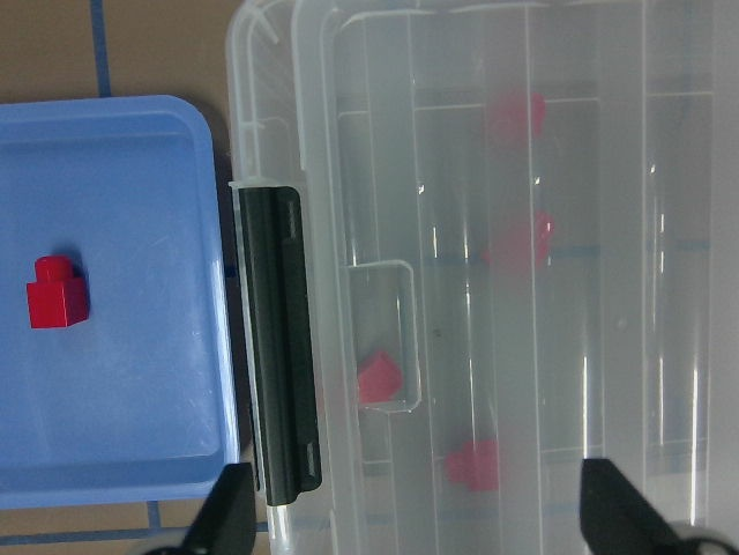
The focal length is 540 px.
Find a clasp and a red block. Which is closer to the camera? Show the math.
Clasp: at (278, 348), depth ≈ 26.1 cm
Red block: at (58, 295), depth ≈ 40.9 cm
Compare the depths: 26.1 < 40.9
Closer to the camera: clasp
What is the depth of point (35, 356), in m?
0.44
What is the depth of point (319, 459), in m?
0.28
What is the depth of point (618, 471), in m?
0.13
